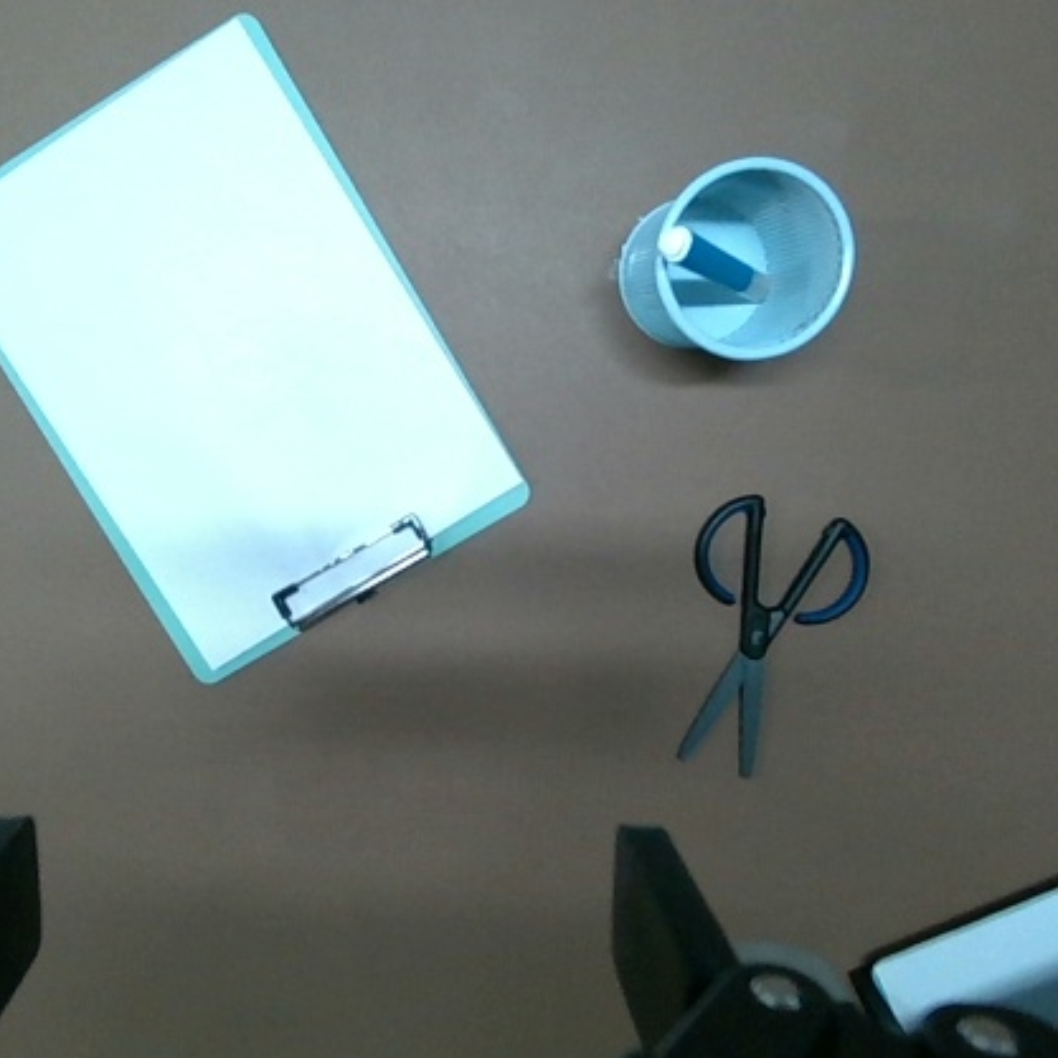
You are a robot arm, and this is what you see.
Please give distance of the clipboard at (181, 282) from the scissors at (762, 620).
38 cm
Would the clipboard at (181, 282) go between two walls 10 cm apart? (yes/no)
no
Please tell me the depth of the clipboard at (181, 282) as seen from the camera.
55 cm
What's the depth of the scissors in this frame?
55 cm
